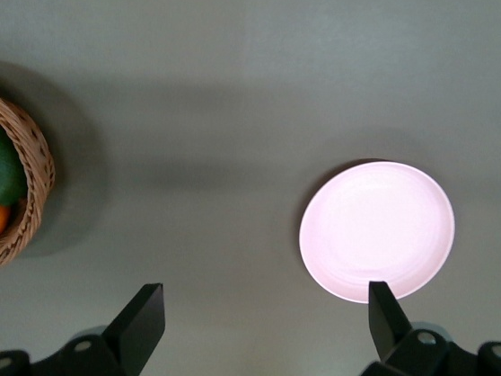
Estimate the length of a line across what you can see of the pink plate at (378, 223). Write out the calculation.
Real size: about 19.7 cm
Edges: (300, 242), (453, 219)
Size in the image = sqrt((453 - 300)^2 + (242 - 219)^2) = 155 px
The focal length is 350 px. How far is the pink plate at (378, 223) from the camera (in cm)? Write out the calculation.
Depth = focal length * real size / size in the image = 350 * 19.7 / 155 = 44.5 cm
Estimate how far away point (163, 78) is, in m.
0.404
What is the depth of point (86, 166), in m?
0.428
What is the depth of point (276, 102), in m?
0.416
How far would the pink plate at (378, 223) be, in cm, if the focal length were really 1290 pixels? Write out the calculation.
Depth = focal length * real size / size in the image = 1290 * 19.7 / 155 = 164.0 cm
